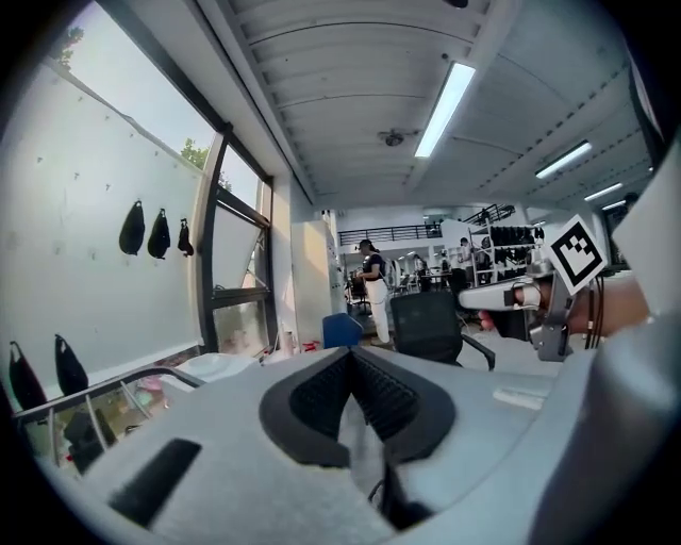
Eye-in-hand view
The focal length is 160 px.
The person @ <376, 287> has a depth from the camera of 232 centimeters.
Out of pixel <343, 302> and pixel <461, 232>, the one further from the camera is pixel <461, 232>.
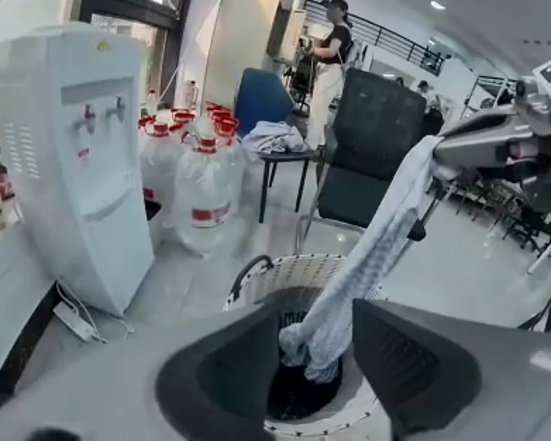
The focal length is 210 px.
Pixel <430, 112> has a depth from the camera of 238 centimeters.
Out of the basket @ <276, 275> and the person @ <331, 40>, the one further from the camera is the person.
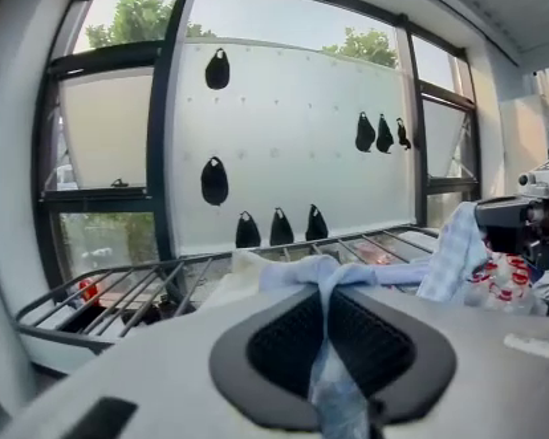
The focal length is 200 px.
Pixel <387, 40> has a depth from the camera of 104 centimeters.
Out of pixel <448, 181> and pixel <206, 85>, the one further from the camera is pixel <448, 181>.
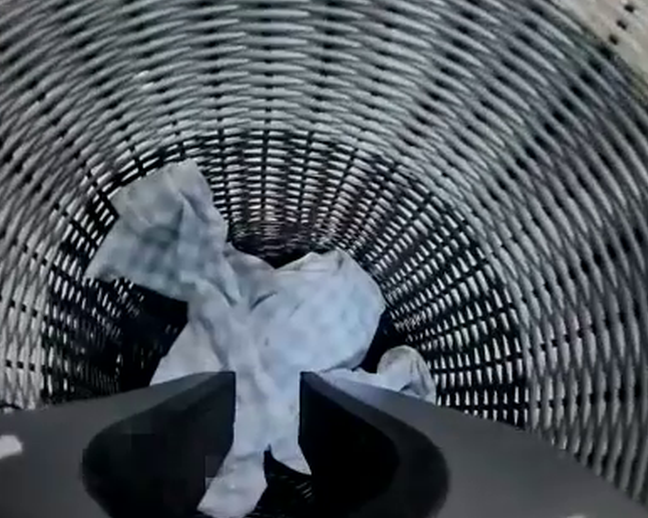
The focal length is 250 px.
The cloth @ <271, 311> has a depth from the camera of 17 centimeters.
Out of pixel <68, 187> and pixel <122, 232>, the one further from the camera is pixel <122, 232>.
